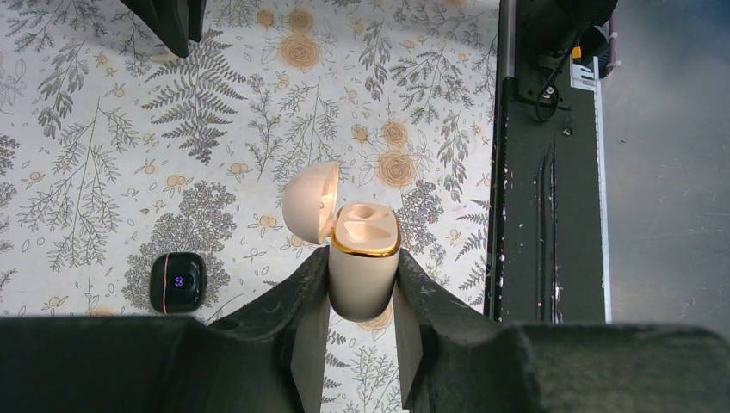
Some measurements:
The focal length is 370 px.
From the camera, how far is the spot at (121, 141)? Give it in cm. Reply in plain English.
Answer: From the lens, the spot at (121, 141) is about 35.6 cm away.
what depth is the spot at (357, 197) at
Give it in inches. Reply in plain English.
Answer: The spot at (357, 197) sits 15.0 in from the camera.
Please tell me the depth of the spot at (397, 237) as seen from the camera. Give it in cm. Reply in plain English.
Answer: From the viewpoint of this photo, the spot at (397, 237) is 11.4 cm away.
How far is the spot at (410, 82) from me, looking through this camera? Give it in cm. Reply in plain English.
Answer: The camera is separated from the spot at (410, 82) by 42.8 cm.
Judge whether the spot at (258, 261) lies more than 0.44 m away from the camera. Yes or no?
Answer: no
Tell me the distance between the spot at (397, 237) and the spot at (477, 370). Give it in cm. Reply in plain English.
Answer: The distance from the spot at (397, 237) to the spot at (477, 370) is 7.0 cm.
